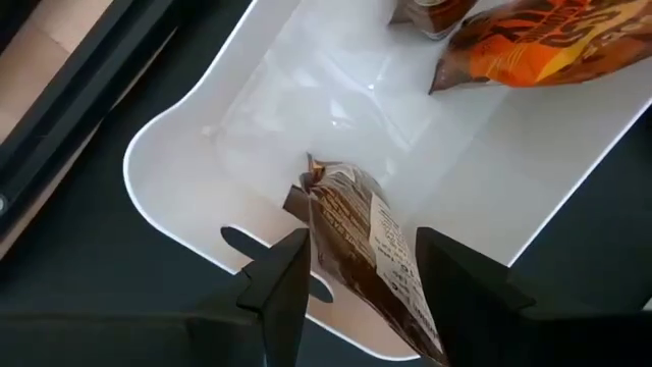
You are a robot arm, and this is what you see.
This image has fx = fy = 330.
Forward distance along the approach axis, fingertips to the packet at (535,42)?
25 mm
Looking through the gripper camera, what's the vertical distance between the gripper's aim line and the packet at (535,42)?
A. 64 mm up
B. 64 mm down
A. 64 mm up
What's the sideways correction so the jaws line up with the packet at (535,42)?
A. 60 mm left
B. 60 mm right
B. 60 mm right
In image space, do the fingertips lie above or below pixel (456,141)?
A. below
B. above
A. below
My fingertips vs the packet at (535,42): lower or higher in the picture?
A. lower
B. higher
A. lower
